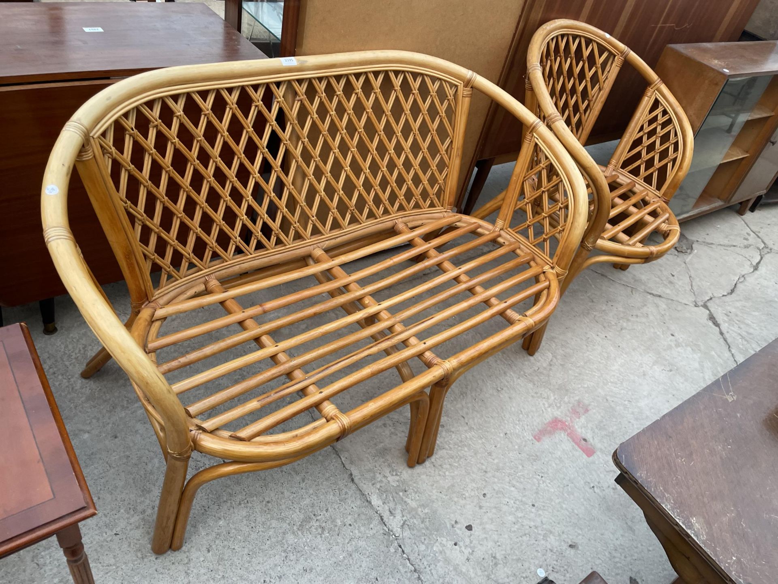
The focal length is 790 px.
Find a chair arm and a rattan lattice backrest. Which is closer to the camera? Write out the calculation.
Chair arm: at (94, 297), depth ≈ 136.3 cm
Rattan lattice backrest: at (278, 163), depth ≈ 188.5 cm
Depths: 136.3 < 188.5
Answer: chair arm
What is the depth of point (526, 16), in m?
2.271
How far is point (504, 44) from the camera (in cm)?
230.8
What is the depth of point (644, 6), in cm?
257.1
